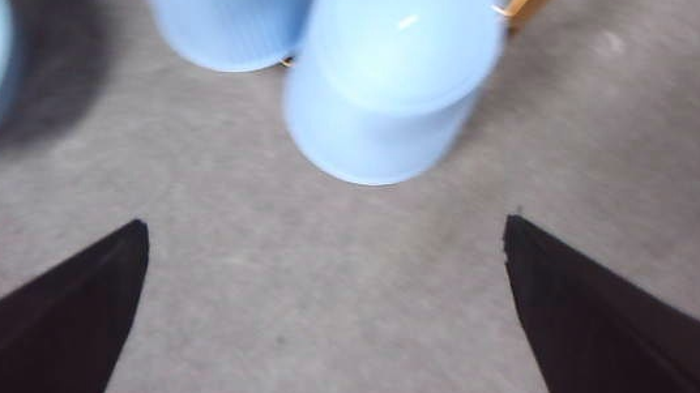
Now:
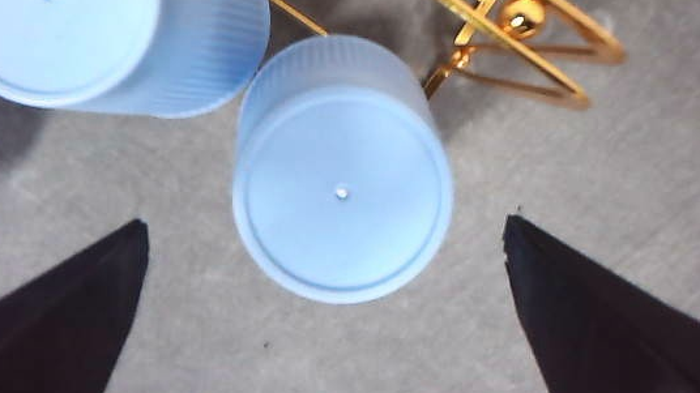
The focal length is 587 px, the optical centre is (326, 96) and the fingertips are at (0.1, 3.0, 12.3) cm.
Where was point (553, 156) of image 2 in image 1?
[569, 160]
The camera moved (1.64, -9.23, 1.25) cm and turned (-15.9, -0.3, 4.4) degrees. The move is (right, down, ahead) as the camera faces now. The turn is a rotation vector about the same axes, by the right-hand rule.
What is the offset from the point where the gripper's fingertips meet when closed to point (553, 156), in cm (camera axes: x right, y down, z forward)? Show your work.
Same point in image 1: (569, 160)
Lens distortion: small
Without the rotation = (569, 160) rotated by (15.9, 0.3, -4.4) degrees = (574, -23)
Disparity in y = -23 - 156 = -179 px
Pixels from centre = -23 - 96 = -119 px
Depth = (focal length · move down - pixels from centre · move ahead) / disparity = (587 · (-9.23) - (-119) · 1.25) / (-179) = (-5418.01 - (-148.75)) / (-179) = -5269.26 / (-179) = 29.4 cm
Right of the camera = (x - centre x) · depth / focal length = (553 - 326) · 29.4 / 587 = 11.4 cm
Down from the camera = (y - centre y) · depth / focal length = (156 - 96) · 29.4 / 587 = 3.0 cm
Offset = (right, down, depth) - fingertips = (11.4, 3.0, 29.4) - (0.1, 3.0, 12.3) = (11.3, 0.0, 17.1) cm
Between the fingers? no
